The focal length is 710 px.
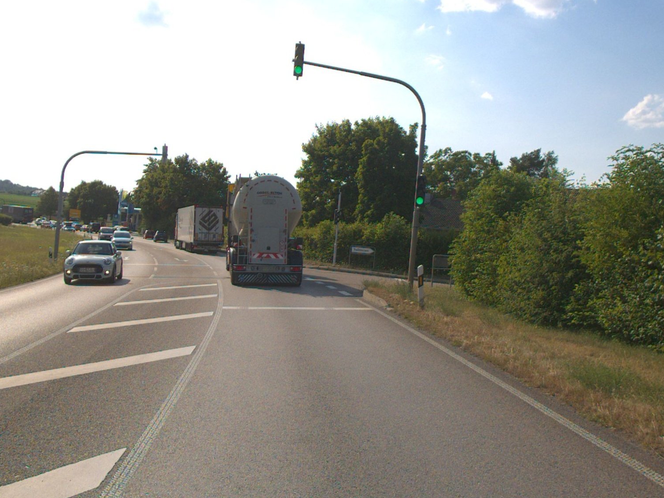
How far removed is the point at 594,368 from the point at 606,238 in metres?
5.87

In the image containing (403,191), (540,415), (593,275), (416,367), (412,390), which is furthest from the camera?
(403,191)

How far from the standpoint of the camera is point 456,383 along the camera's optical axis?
7989 mm

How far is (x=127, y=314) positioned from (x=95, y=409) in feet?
28.0

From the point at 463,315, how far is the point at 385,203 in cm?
3169

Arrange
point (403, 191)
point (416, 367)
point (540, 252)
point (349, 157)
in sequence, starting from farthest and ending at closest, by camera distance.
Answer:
point (349, 157), point (403, 191), point (540, 252), point (416, 367)

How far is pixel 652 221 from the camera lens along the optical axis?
41.3 ft

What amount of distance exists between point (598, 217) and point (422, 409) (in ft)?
30.5

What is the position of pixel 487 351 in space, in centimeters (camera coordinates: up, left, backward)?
(-139, -221, -1022)

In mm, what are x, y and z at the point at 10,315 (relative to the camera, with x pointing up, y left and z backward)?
(-1259, 6352, -13833)

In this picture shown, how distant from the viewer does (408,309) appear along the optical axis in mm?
15896

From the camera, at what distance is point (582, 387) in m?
7.75

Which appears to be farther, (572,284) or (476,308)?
(476,308)

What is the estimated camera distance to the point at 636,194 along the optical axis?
12.7m

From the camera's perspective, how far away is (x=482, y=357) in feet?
32.9

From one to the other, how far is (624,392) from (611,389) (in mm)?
186

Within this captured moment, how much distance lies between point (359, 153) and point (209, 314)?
3905 centimetres

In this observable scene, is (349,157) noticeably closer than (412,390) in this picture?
No

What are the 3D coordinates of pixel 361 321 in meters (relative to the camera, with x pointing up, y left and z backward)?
(-1.37, -0.60, -14.28)

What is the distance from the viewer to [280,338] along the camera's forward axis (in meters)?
11.4

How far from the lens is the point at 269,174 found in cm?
2521

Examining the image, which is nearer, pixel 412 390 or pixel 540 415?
pixel 540 415

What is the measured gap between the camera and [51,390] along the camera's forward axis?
7.17 metres
